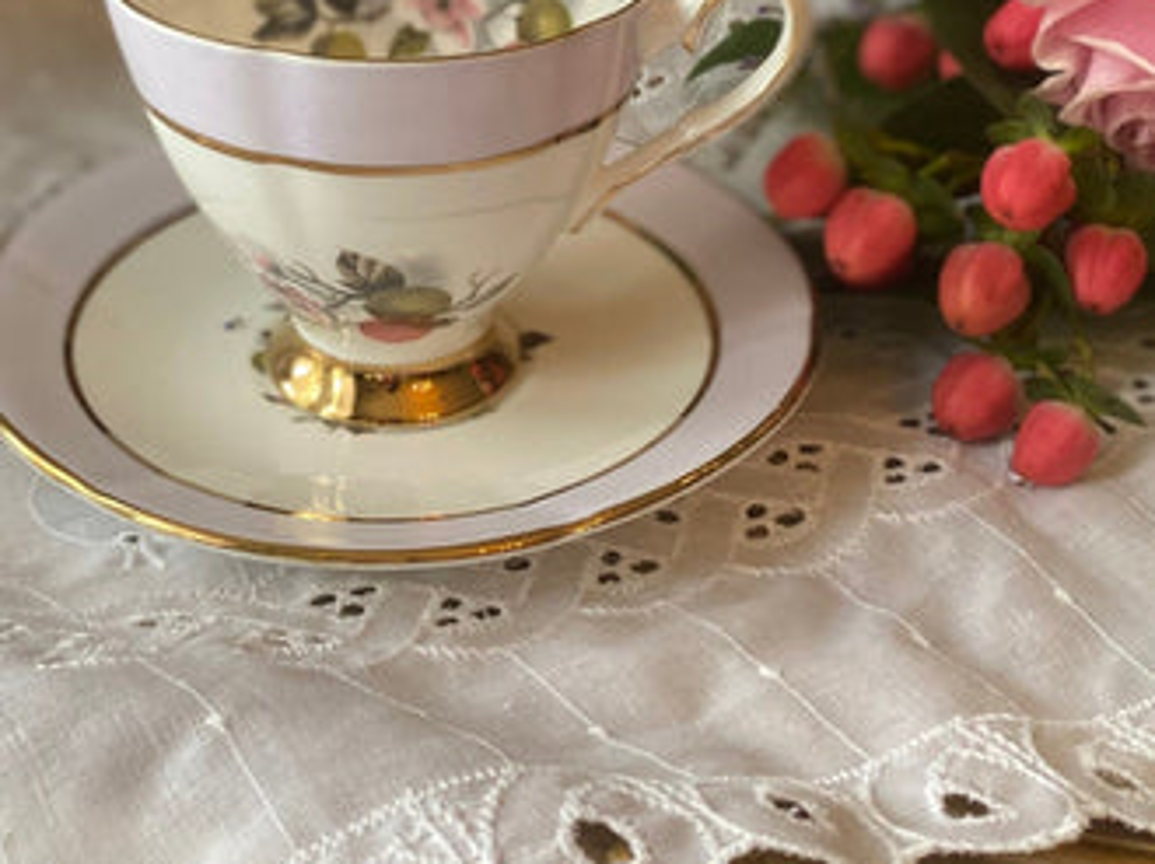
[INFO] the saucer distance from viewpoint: 48 centimetres
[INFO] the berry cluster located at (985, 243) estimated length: 8 centimetres
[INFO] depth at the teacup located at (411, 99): 47 centimetres
